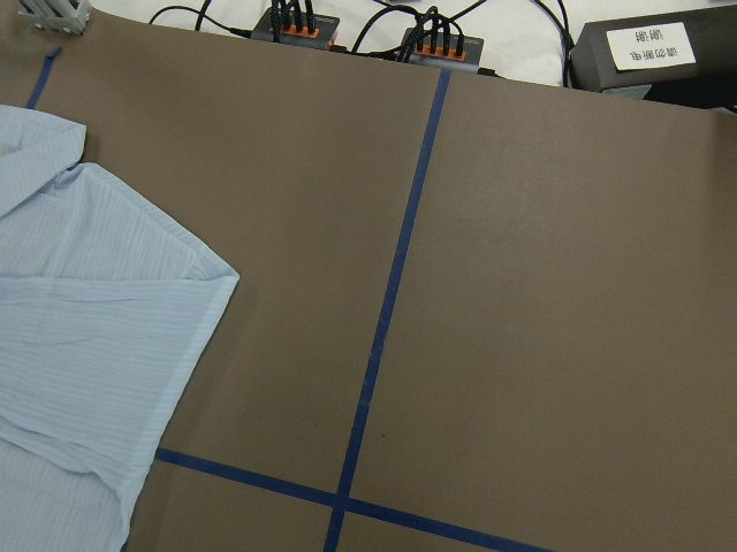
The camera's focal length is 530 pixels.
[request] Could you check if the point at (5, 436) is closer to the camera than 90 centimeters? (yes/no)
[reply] Yes.
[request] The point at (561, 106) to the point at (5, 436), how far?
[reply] About 56.5 centimeters.
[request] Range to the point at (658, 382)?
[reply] About 42.5 centimeters from the camera.
